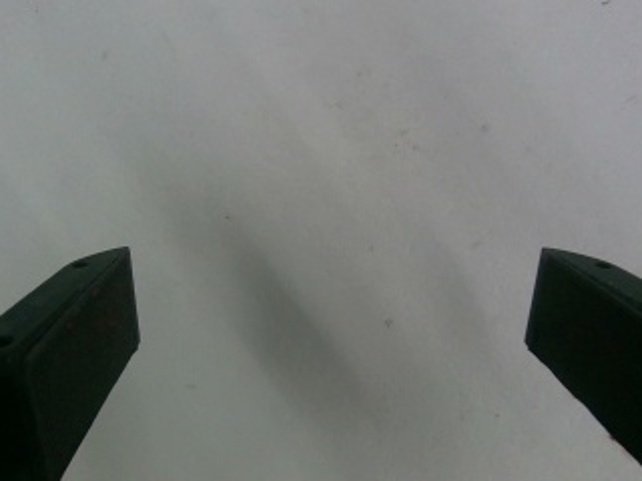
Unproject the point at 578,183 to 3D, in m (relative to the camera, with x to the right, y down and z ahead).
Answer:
(0.076, -0.017, 0.135)

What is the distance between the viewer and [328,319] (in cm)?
13.7

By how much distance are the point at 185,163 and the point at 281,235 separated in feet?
0.126

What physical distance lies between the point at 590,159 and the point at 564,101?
19 mm

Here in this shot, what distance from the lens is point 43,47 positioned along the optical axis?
135 millimetres

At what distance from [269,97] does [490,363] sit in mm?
107

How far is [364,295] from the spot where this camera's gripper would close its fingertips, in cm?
2.9

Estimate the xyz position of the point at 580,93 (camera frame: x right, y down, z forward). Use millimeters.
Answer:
(77, -44, 134)

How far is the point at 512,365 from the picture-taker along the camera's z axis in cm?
13.6

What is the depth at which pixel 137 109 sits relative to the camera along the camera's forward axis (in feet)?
0.445

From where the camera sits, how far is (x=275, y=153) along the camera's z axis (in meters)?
0.137

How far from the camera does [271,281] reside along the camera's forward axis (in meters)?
0.137

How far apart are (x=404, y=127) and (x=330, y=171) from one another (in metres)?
0.026

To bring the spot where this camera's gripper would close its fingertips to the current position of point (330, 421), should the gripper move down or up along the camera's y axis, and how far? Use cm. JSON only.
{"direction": "down", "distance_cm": 5.1}

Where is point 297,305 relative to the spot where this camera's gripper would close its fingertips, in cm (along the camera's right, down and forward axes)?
(-0.8, 1.4, 2.4)

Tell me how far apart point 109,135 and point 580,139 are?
5.72 inches

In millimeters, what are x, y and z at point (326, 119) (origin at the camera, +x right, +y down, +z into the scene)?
(1, -38, 136)

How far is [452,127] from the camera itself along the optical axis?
135 millimetres

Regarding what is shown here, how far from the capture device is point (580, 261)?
0.279 feet

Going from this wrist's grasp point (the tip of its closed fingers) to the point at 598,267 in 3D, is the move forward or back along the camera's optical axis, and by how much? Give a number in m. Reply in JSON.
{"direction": "back", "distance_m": 0.030}

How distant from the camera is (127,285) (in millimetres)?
85

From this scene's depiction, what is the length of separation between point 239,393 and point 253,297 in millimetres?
31
